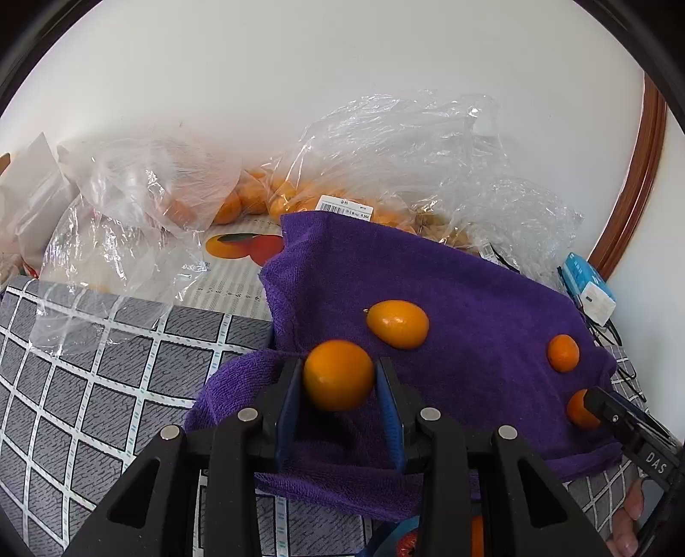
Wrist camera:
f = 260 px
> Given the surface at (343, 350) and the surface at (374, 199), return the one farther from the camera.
the surface at (374, 199)
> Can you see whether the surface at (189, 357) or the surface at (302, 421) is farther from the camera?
the surface at (189, 357)
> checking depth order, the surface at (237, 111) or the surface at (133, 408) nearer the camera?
the surface at (133, 408)
